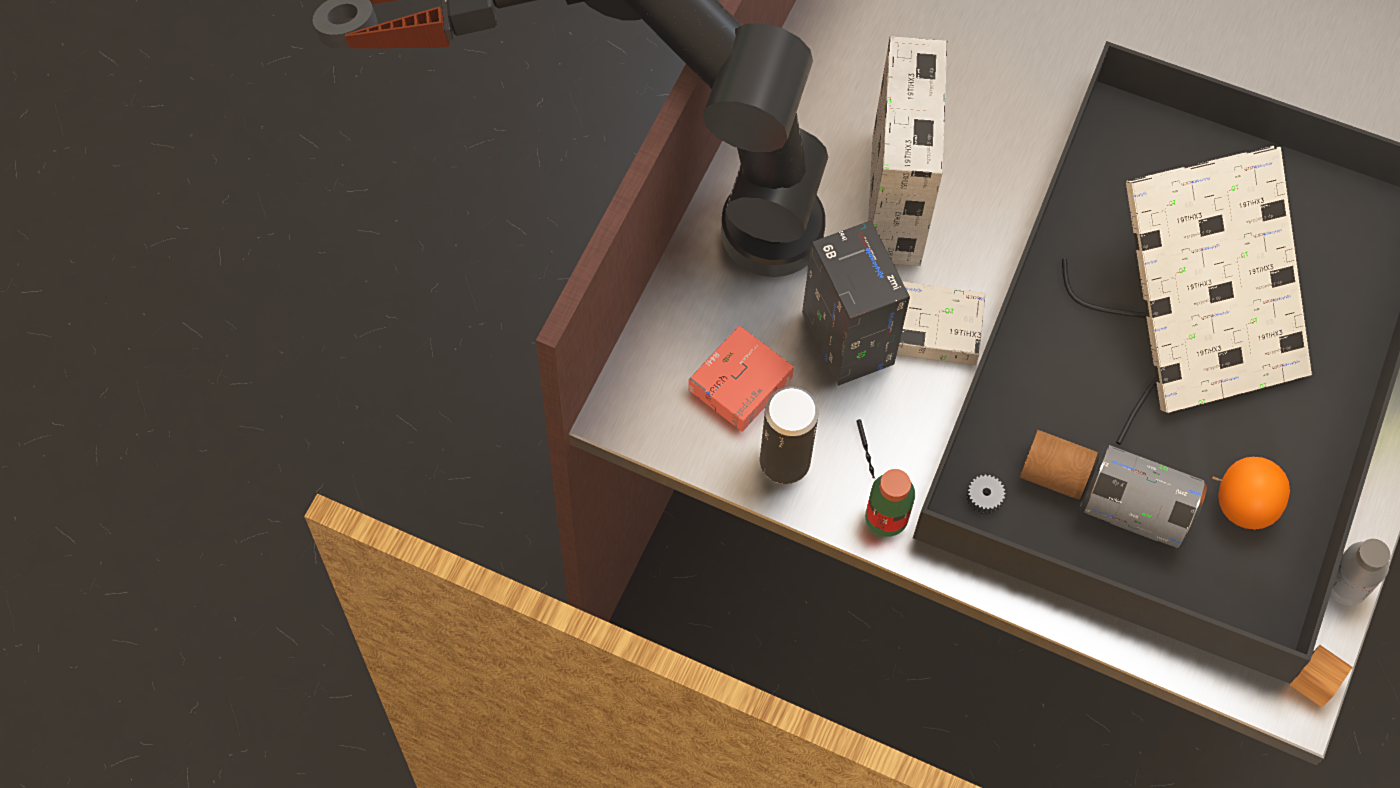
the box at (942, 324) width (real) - 8cm
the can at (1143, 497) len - 11cm
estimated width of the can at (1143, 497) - 7cm
